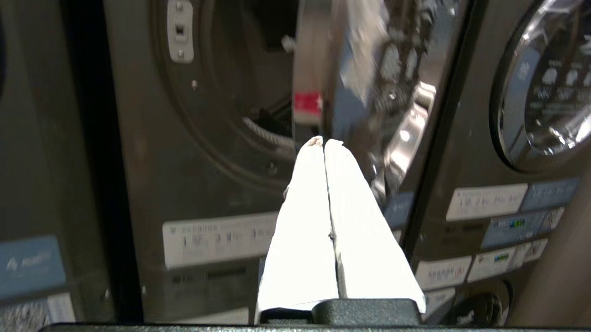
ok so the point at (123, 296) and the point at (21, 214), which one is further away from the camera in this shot point at (123, 296)
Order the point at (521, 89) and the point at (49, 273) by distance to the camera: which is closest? point at (49, 273)
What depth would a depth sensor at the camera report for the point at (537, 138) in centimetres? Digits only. 82.8
